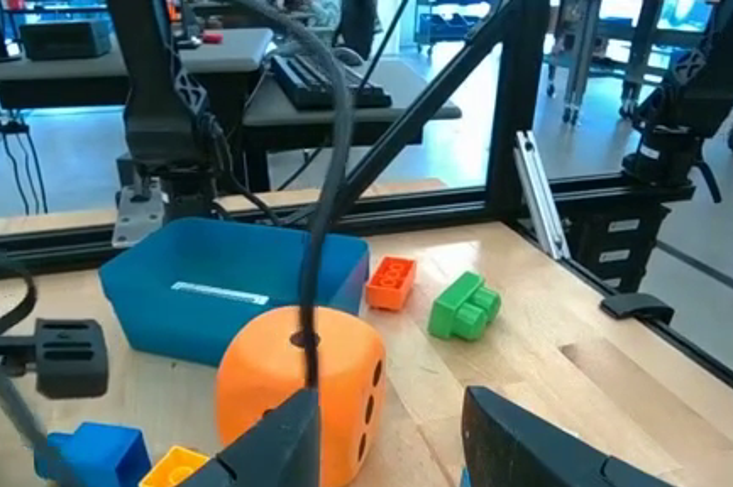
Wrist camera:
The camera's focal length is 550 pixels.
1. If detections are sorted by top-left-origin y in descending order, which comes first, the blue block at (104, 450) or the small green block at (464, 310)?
the blue block
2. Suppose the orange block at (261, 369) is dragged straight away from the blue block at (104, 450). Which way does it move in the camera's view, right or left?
right
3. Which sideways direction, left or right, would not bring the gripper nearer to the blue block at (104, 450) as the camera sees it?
right
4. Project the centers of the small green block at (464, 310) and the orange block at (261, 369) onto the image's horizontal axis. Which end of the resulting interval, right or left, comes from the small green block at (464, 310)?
right
